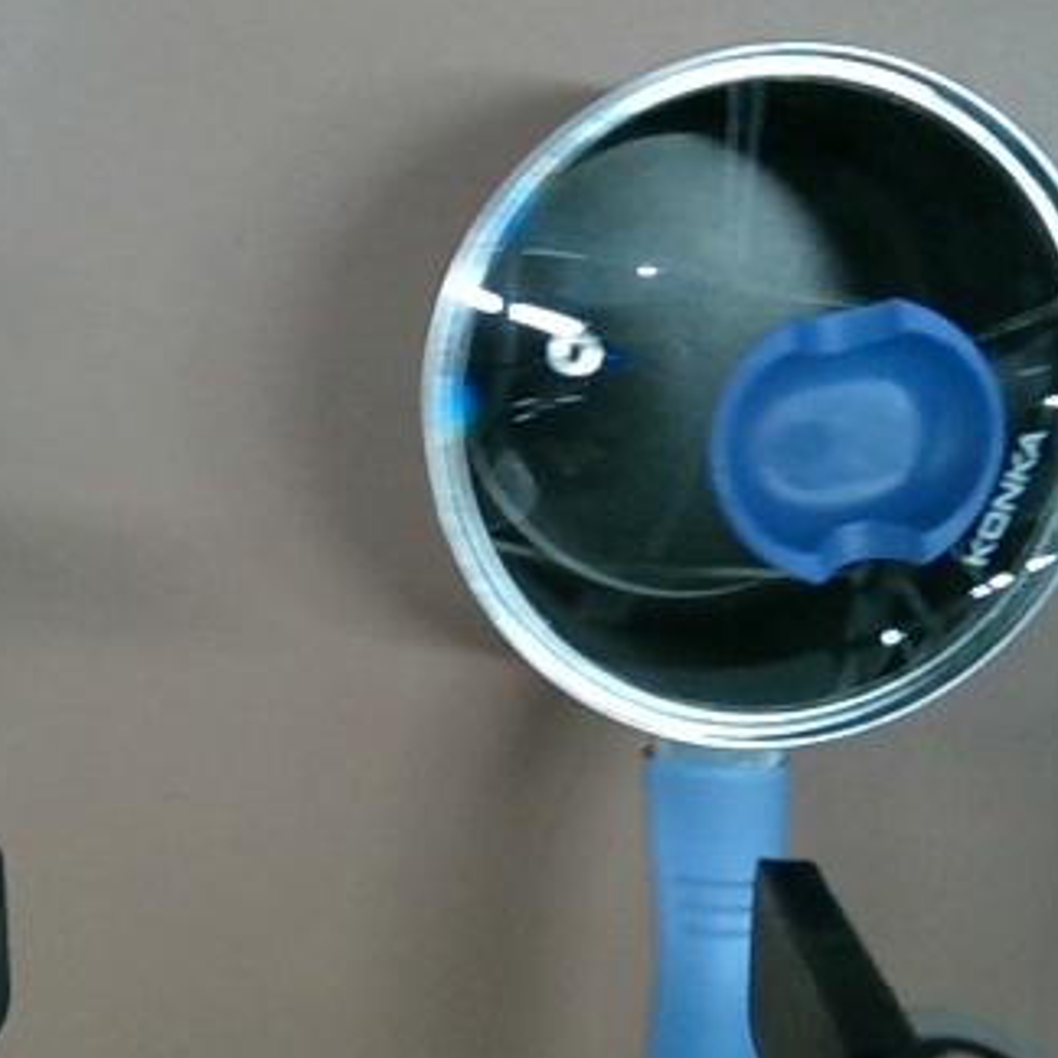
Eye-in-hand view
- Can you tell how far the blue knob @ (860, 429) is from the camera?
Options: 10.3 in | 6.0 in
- 10.3 in
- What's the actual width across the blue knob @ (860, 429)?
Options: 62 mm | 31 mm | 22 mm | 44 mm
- 62 mm
